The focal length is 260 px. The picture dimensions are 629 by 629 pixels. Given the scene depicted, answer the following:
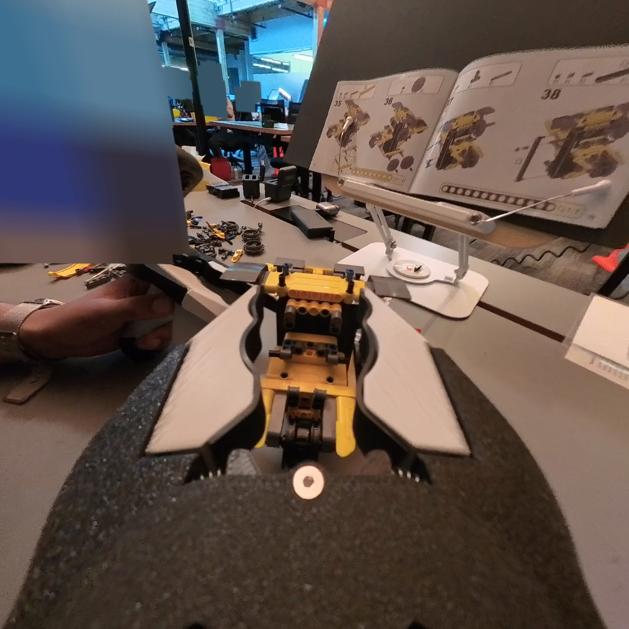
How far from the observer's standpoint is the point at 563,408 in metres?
0.261

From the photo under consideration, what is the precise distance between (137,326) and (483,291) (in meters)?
0.470

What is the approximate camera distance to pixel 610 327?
0.367 m

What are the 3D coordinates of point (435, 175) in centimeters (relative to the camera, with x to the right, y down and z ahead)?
(13.6, -15.6, 29.7)

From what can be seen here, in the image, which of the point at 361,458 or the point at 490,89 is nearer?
the point at 361,458

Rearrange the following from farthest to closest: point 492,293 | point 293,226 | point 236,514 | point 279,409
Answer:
point 293,226, point 492,293, point 279,409, point 236,514

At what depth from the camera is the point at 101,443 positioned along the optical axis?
2.46 inches

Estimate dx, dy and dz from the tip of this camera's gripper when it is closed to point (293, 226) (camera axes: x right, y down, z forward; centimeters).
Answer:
(-4.9, -19.2, 46.4)

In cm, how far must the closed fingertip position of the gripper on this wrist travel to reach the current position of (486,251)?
276.8

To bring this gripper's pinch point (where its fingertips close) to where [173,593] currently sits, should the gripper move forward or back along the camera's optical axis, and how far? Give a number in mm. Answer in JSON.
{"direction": "back", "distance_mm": 114}

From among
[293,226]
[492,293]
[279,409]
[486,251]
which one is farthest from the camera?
[486,251]

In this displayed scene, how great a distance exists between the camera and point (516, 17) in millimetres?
247

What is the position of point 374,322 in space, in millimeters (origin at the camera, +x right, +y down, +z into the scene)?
(24, 3, 105)

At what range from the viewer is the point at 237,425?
0.067m

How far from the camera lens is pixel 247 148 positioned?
10.096 feet

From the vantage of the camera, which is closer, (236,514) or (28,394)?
(236,514)

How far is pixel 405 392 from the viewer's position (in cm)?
7.6

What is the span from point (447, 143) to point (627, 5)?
5.41 inches

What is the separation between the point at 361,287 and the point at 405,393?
0.340 feet

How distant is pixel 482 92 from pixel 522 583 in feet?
1.201

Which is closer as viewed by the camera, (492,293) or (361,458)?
(361,458)

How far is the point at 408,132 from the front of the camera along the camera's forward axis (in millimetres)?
319

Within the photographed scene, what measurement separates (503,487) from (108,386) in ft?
1.022

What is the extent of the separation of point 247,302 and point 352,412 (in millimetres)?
95

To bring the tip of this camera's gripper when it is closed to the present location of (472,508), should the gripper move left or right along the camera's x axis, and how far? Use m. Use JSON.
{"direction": "right", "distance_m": 0.031}

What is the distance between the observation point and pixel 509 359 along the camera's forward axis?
1.017 feet

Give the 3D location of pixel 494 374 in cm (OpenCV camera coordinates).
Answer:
(19.9, 6.7, 29.1)
